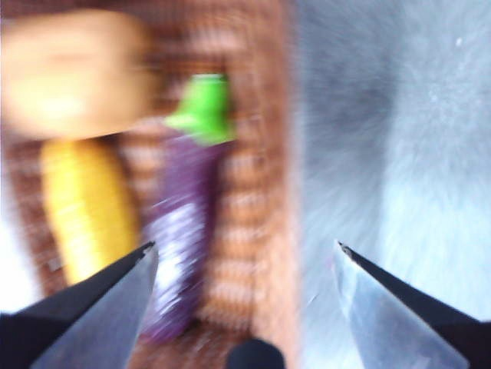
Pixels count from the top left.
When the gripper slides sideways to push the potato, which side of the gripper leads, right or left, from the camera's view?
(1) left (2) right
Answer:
(1) left
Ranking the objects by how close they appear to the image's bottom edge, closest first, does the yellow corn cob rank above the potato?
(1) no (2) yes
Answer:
(2) yes
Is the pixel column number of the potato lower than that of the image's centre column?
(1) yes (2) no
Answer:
(1) yes
